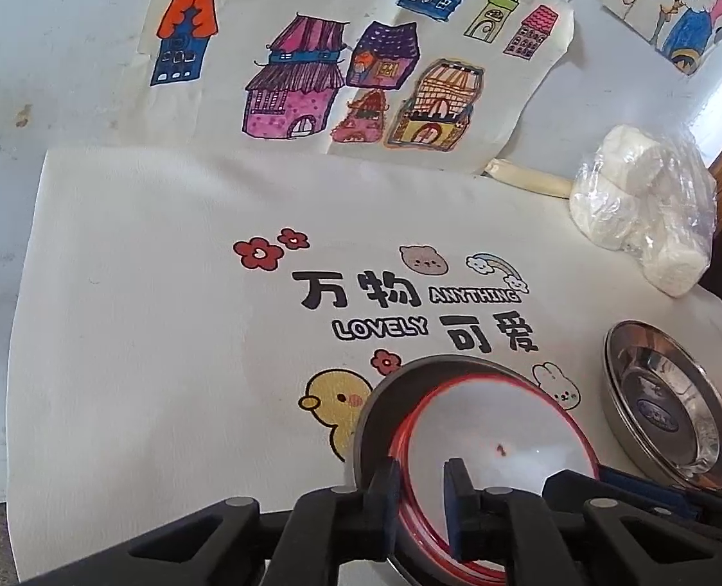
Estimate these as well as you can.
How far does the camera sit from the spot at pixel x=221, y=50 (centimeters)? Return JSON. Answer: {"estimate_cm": 31.5}
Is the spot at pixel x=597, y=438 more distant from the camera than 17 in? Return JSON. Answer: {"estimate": false}
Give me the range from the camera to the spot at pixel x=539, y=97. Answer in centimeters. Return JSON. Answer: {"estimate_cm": 46.1}
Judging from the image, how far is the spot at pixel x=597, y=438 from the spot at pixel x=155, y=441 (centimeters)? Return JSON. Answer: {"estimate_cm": 27.1}
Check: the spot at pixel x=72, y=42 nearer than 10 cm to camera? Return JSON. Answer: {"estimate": false}
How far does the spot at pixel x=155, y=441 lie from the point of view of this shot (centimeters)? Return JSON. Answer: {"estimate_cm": 19.1}
